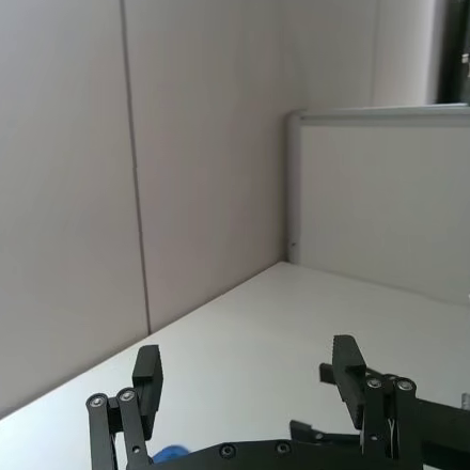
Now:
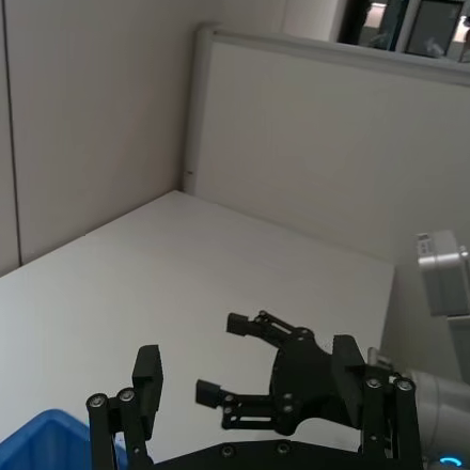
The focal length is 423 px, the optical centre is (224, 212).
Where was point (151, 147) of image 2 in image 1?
[255, 224]
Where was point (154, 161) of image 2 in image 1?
[259, 236]
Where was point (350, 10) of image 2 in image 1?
[446, 67]
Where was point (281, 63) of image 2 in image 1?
[366, 134]
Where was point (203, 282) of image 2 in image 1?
[309, 345]
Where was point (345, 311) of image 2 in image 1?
[461, 371]
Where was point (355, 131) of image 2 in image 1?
[450, 187]
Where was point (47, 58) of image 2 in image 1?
[163, 162]
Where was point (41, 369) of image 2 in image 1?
[167, 420]
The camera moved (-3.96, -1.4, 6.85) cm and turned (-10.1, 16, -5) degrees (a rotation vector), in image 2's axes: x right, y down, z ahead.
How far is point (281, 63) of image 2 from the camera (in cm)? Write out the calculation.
Same point in image 1: (366, 134)
Lens distortion: small
Without the rotation = (366, 134) rotated by (10.1, -16, 5) degrees = (256, 68)
Parallax in x = 256 - 281 = -25 px
Pixels from centre = 256 - 224 = 32 px
Depth = (focal length × move right - pixels from centre × move ahead) / parallax = (423 × (-3.96) - 32 × 6.85) / (-25) = (-1675.08 - 219.2) / (-25) = -1894.28 / (-25) = 75.8 cm
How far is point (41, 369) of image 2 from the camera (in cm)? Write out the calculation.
Same point in image 1: (167, 420)
Lens distortion: small
Without the rotation = (167, 420) rotated by (10.1, -16, 5) degrees = (31, 336)
Parallax in y = 336 - 369 = -33 px
Pixels from centre = 336 - 212 = 124 px
Depth = (focal length × move down - pixels from centre × move ahead) / parallax = (423 × (-1.4) - 124 × 6.85) / (-33) = (-592.2 - 849.4) / (-33) = -1441.6 / (-33) = 43.7 cm
